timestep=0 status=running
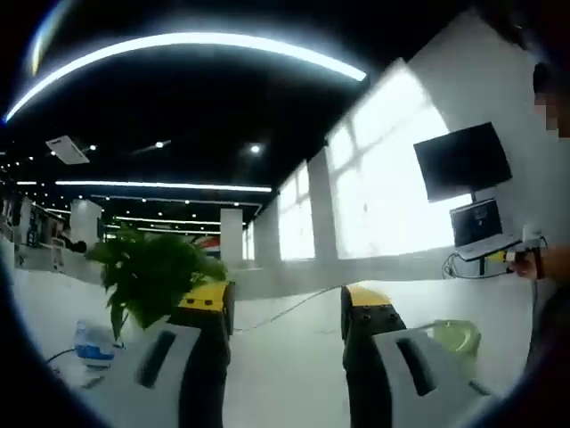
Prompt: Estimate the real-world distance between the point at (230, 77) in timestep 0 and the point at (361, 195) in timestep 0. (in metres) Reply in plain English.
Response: Close to 2.1 meters.

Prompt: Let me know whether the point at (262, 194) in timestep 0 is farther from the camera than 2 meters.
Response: Yep

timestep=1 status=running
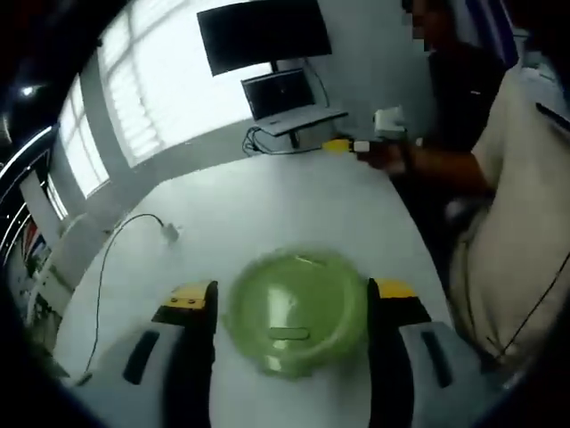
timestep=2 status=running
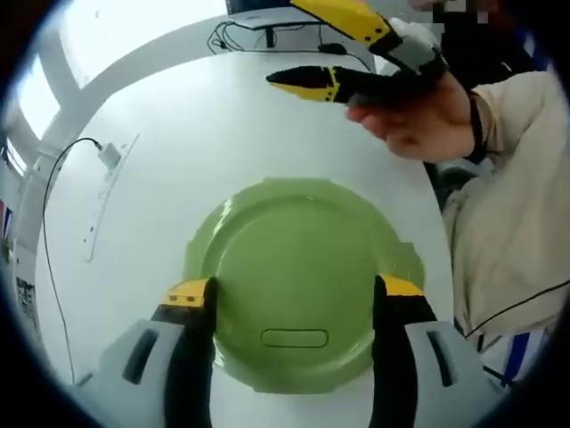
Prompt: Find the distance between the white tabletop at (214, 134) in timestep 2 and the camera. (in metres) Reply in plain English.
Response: 0.3 meters from the camera.

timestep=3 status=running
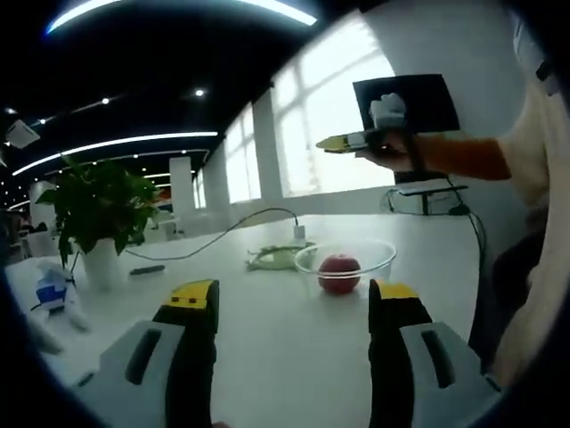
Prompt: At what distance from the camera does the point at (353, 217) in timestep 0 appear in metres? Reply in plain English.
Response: 2.1 meters or so.

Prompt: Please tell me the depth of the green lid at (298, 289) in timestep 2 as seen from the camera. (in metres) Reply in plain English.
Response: I'd say 0.1 meters.

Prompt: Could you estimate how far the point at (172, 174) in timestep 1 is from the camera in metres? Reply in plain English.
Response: Close to 1.5 meters.

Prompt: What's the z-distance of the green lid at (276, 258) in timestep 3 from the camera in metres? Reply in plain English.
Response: Roughly 0.5 meters.

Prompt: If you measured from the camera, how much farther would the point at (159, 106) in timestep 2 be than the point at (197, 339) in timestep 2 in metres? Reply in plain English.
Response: Approximately 0.3 meters.

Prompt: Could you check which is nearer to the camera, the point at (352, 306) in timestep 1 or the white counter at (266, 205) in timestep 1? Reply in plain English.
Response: The point at (352, 306) in timestep 1.

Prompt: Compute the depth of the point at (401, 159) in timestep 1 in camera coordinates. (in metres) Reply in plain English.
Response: Its depth is about 0.4 meters.

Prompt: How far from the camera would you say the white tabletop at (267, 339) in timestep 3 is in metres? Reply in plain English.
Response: It's 0.2 meters away.

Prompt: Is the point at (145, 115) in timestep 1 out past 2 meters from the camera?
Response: Nope

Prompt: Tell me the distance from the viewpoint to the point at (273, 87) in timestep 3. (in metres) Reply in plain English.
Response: Its depth is about 2.4 meters.

